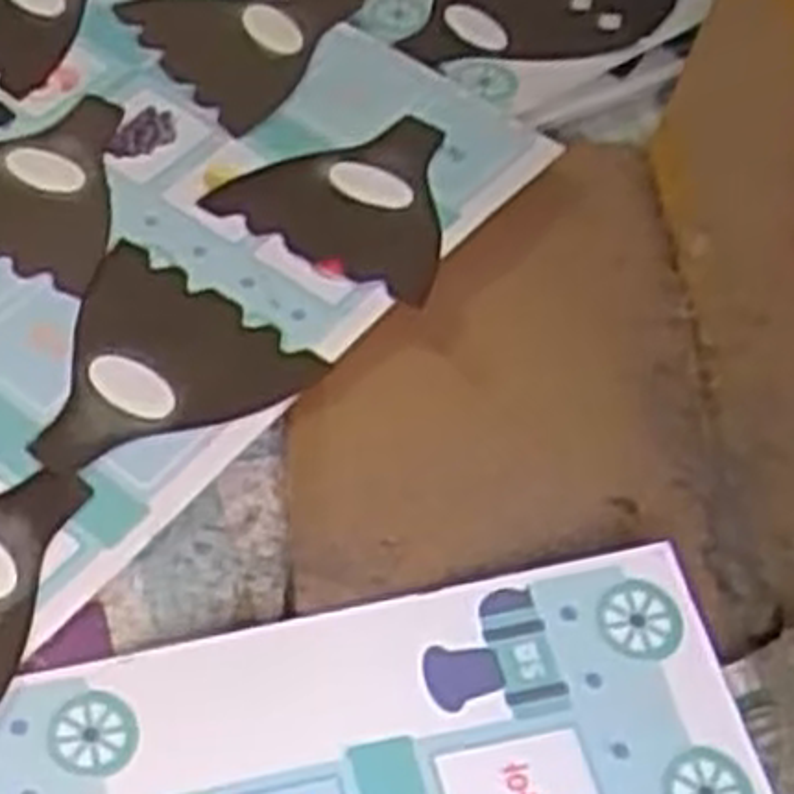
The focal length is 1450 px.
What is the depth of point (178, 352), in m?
0.734
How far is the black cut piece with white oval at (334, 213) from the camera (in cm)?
82.0
